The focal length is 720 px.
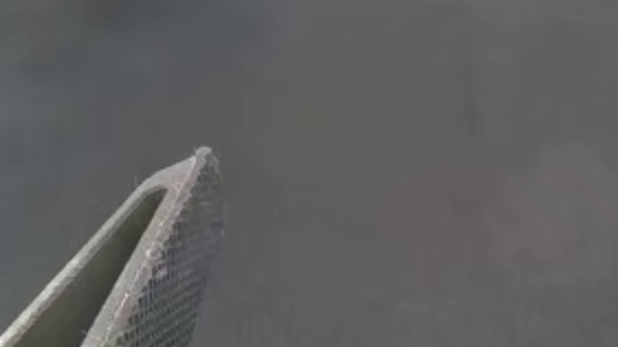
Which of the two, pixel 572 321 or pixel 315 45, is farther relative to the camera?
pixel 315 45

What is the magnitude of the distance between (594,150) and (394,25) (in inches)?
6.39

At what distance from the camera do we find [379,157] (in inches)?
15.75

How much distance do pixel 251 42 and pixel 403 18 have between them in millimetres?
102

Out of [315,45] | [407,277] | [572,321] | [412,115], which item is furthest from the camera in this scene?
[315,45]

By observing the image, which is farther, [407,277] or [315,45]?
[315,45]

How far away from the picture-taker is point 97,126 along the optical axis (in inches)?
17.17

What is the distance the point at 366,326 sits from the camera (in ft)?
1.07

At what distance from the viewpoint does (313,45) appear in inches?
18.62

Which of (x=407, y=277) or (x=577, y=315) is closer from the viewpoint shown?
(x=577, y=315)

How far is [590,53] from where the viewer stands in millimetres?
445

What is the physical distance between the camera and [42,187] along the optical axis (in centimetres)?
40.6

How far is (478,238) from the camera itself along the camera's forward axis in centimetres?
35.5

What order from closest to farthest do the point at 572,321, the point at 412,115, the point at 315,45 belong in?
the point at 572,321 < the point at 412,115 < the point at 315,45

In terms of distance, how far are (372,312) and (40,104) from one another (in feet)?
0.80

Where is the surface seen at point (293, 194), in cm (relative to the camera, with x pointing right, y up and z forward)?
(-0.6, -1.1, 38.6)

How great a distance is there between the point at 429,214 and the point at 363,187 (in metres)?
0.04

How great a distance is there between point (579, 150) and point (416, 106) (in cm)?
9.9

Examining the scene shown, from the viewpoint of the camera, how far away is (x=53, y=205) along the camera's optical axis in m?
0.40

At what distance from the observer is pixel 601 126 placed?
0.40m

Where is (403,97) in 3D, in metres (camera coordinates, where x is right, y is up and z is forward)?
(0.058, 0.046, 0.432)

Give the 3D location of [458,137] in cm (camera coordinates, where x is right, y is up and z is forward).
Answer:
(8.7, 2.1, 40.4)

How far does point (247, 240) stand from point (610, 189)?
0.638 ft
